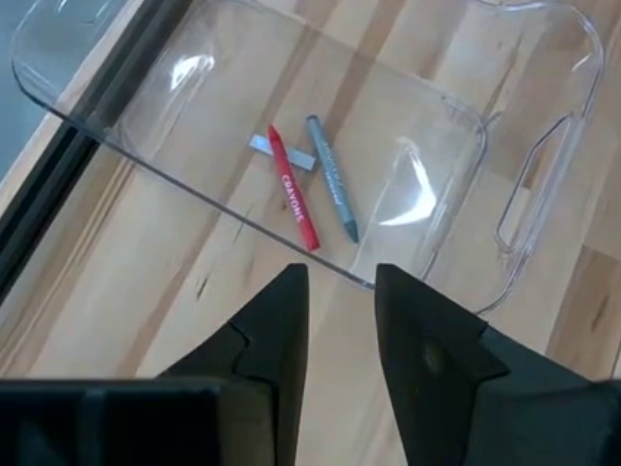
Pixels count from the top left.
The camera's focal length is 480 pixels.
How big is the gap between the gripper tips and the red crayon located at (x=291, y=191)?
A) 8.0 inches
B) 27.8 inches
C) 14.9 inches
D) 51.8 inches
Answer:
A)
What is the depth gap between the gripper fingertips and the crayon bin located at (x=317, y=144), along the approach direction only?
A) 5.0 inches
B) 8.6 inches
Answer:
B)
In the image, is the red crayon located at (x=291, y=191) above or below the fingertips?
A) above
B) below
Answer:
A)
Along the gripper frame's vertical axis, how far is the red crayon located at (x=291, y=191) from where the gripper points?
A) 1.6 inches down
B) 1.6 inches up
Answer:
A)
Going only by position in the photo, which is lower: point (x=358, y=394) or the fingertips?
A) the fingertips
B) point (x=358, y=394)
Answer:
B)
